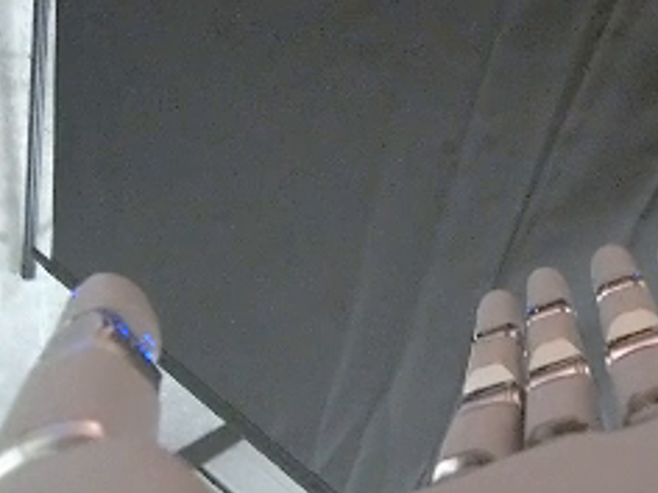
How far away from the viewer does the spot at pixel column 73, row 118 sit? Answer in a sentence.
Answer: In this image, the depth of the spot at pixel column 73, row 118 is roughly 41.6 inches.
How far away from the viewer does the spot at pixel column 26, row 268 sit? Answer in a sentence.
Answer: In this image, the depth of the spot at pixel column 26, row 268 is roughly 49.9 inches.
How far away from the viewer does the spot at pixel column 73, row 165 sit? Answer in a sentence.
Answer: In this image, the depth of the spot at pixel column 73, row 165 is roughly 42.7 inches.
